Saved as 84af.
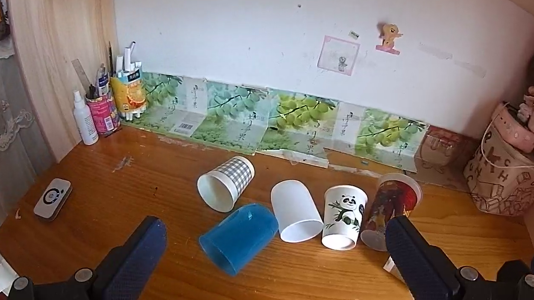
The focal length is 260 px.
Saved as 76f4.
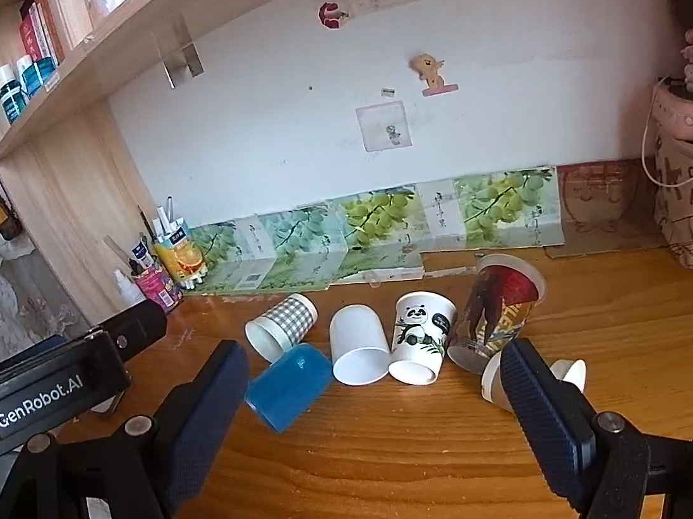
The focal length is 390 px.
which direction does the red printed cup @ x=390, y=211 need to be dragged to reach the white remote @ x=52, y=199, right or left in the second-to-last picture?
Left

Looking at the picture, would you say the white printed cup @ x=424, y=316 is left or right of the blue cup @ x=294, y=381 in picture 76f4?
Right

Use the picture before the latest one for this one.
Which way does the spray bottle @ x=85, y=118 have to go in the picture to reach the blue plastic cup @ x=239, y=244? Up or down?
Down

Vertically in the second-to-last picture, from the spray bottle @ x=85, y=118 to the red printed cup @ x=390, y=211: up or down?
Down

